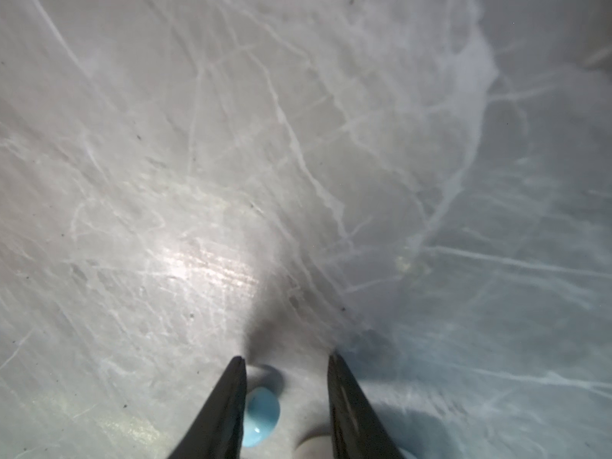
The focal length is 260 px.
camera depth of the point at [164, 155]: 8 cm
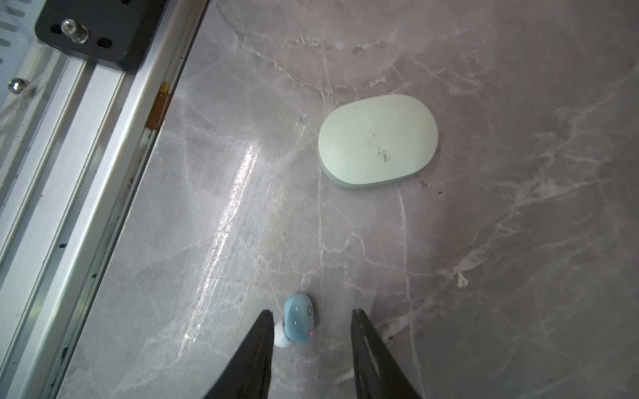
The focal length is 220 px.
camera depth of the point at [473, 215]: 13 cm
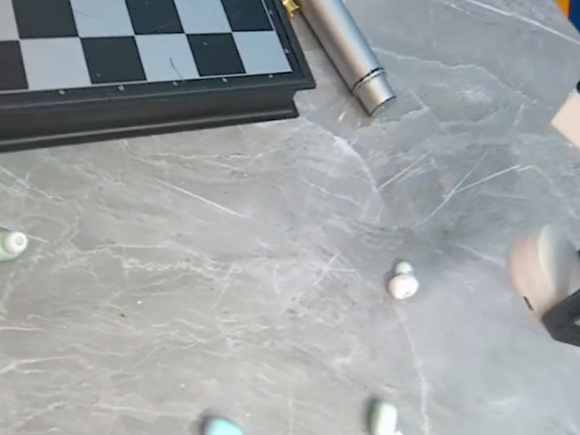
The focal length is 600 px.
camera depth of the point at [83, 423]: 32 cm
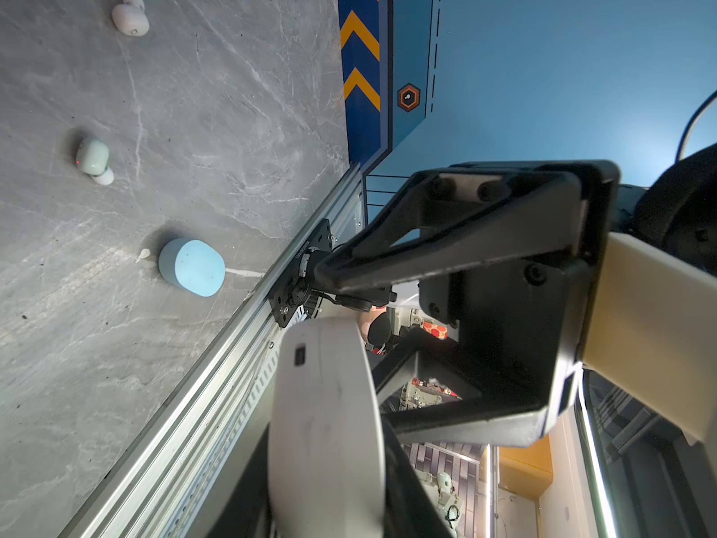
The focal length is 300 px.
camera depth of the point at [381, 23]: 53 cm
